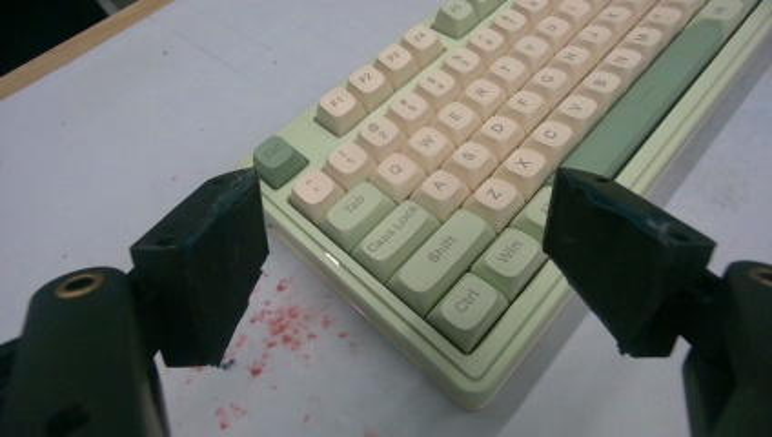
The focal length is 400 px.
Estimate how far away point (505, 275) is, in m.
0.131
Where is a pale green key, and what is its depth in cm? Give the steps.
Position in the image: (452, 250)
Endpoints: (405, 299), (478, 219)
Size in pixels = sqrt((478 - 405)^2 + (299 - 219)^2) = 108 px
True size ≈ 3.9 cm
Depth = focal length * true size / size in pixels = 400 * 3.9 / 108 = 14.4 cm
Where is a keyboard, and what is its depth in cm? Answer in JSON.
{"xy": [521, 88], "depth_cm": 18.3}
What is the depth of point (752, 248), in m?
0.150
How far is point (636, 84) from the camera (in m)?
0.171
